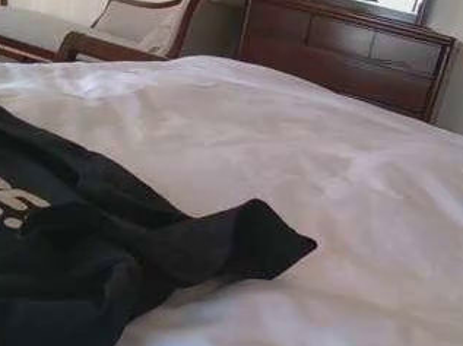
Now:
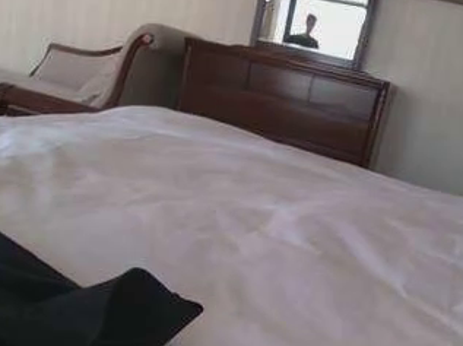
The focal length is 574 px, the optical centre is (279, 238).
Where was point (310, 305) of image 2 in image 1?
[399, 246]
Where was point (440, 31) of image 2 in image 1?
out of view
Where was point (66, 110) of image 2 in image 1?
[134, 58]
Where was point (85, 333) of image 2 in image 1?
[207, 252]
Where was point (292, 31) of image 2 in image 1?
out of view
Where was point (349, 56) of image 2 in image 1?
[413, 10]
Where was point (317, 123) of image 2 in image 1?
[378, 79]
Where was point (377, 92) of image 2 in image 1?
[441, 48]
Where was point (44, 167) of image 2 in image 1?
[131, 108]
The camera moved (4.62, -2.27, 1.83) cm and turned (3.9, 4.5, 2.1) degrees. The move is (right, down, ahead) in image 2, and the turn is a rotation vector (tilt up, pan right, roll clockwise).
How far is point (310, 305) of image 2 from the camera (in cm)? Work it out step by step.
Match in image 1: (399, 246)
Lens distortion: small
With the camera's turn undone = (399, 246) rotated by (-3.9, -4.5, -2.1) degrees = (354, 281)
Parallax in x = 354 - 310 = 44 px
Pixels from centre = 354 - 279 = 75 px
Depth = (focal length · move right - pixels from centre · move ahead) / parallax = (574 · 4.62 - 75 · 1.83) / 44 = (2651.88 - 137.25) / 44 = 2514.63 / 44 = 57.2 cm
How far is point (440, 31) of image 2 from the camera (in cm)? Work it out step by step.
Match in image 1: out of view, so can't triangulate
Depth ≈ 326.1 cm
